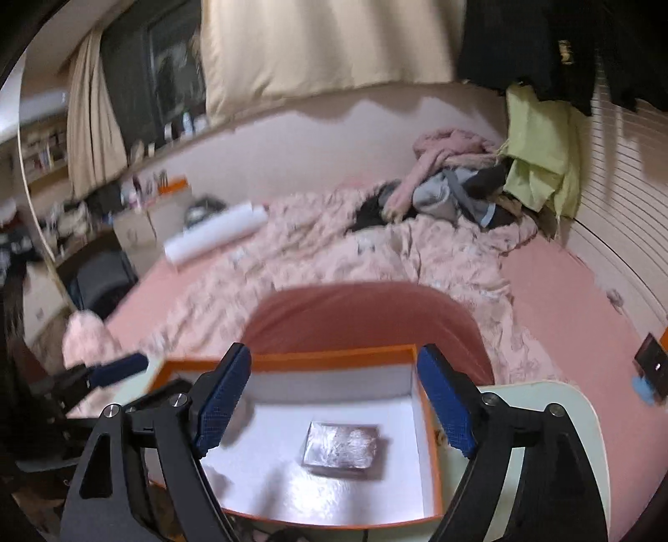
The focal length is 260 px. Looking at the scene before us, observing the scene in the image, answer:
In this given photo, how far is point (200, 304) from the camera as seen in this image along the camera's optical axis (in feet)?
2.197

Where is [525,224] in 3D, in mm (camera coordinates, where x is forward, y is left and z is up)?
(708, -688, 196)

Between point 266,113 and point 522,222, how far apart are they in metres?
1.259

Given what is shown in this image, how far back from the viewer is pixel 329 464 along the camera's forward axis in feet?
0.495

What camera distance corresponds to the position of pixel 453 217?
2.554 ft

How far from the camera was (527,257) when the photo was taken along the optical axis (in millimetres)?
634

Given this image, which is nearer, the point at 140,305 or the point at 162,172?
the point at 140,305

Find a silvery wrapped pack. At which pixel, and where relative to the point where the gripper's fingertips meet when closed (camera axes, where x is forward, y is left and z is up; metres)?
[340,448], offset (0.031, -0.005, -0.089)

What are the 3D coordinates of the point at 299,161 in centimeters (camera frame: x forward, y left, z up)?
(121.7, 16.6, 61.0)

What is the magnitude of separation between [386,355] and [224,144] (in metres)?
1.451

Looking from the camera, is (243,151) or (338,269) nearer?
(338,269)

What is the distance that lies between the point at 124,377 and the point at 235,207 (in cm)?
140.3

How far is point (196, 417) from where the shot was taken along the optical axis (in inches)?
2.50

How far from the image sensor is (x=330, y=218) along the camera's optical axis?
3.165 ft

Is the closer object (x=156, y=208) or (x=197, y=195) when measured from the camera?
(x=156, y=208)

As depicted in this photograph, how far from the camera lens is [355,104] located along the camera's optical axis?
1022 millimetres

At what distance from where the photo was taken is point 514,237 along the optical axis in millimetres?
686
